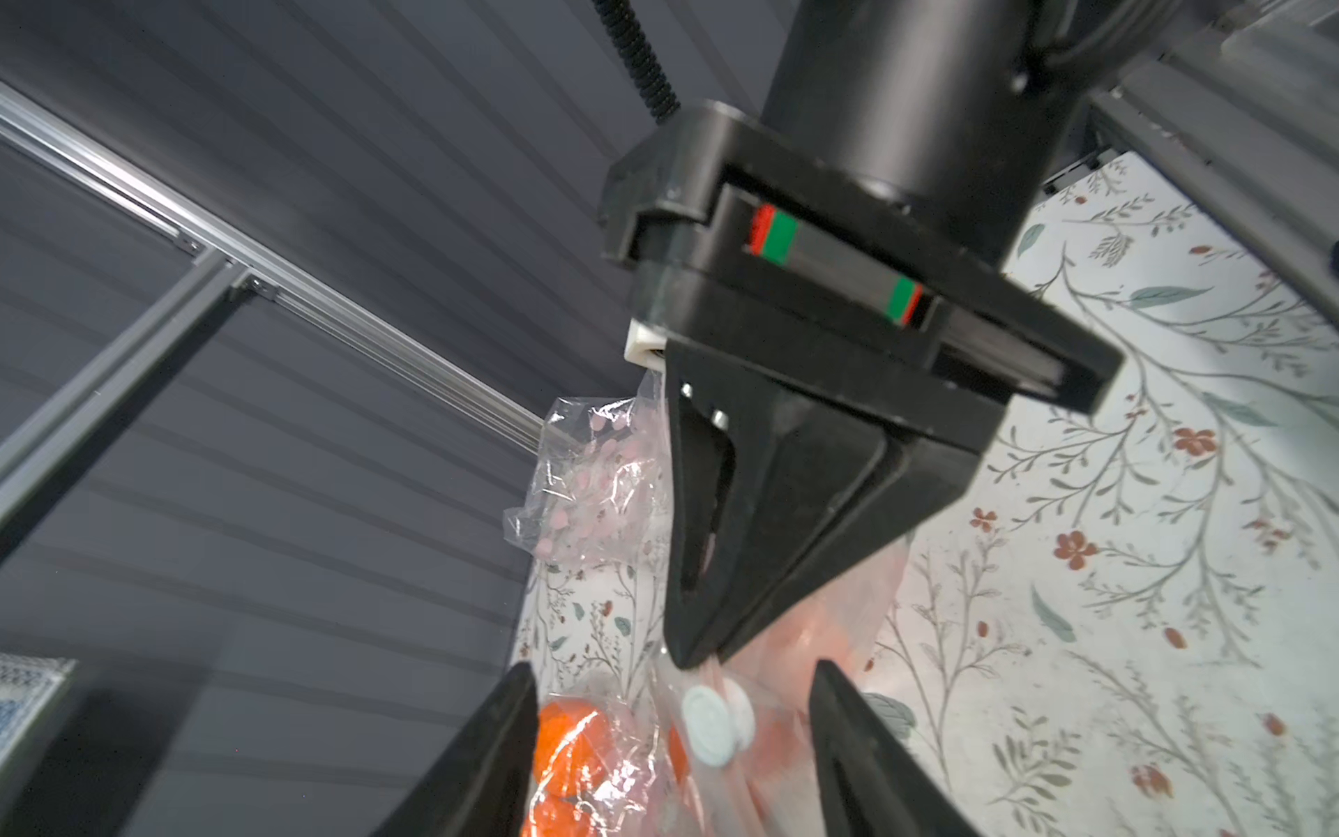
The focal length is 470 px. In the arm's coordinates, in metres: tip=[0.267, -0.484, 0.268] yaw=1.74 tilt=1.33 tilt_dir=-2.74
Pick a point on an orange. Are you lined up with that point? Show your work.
Orange: pixel (574, 727)
Spot straight below the gripper: (732, 706)
Offset right in the picture ≈ -0.276 m
Offset up in the picture ≈ 0.062 m, after correcting for the viewing angle (in raw pixels, the point is below the landing spot)
Picture right, in the arm's axes = (cos(yaw), sin(yaw)) = (cos(1.74), sin(1.74)) = (-0.168, 0.986)
Picture up, in the arm's axes = (-sin(yaw), cos(yaw)) = (-0.986, -0.168)
Move = offset right × picture right + offset up × picture up = -0.276 × (-0.168, 0.986) + 0.062 × (-0.986, -0.168) = (-0.015, -0.283) m
Target = tip + move = (0.267, -0.484) + (-0.015, -0.283) = (0.252, -0.767) m
Distance to move = √((-0.015)² + (-0.283)²) = 0.283 m
Lined up (within 0.02 m)? 0.283 ≥ 0.02, so no
